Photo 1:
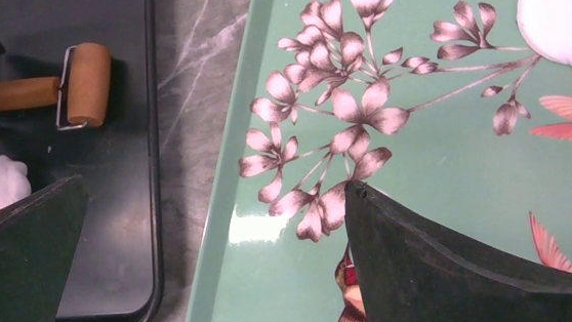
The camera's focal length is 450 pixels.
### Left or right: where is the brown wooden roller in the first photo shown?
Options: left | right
left

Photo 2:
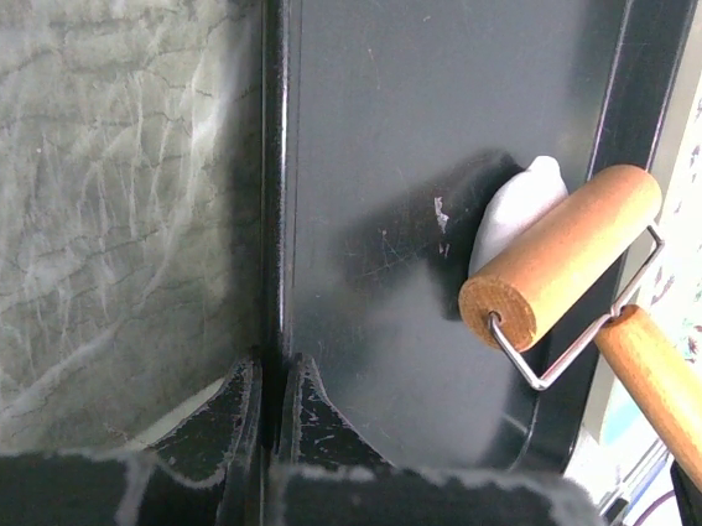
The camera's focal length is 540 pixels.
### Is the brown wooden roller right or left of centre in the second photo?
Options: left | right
right

